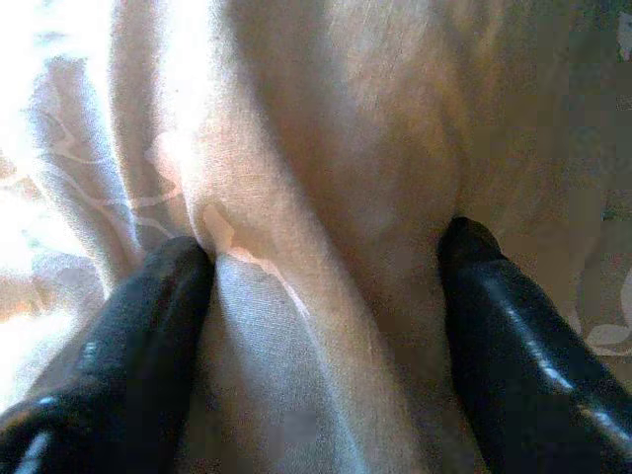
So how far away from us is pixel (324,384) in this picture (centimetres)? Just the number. 6.8
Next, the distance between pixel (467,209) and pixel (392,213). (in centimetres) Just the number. 2.4
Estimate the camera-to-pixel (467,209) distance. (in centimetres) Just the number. 8.9
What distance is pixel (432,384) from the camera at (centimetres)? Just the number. 7.5
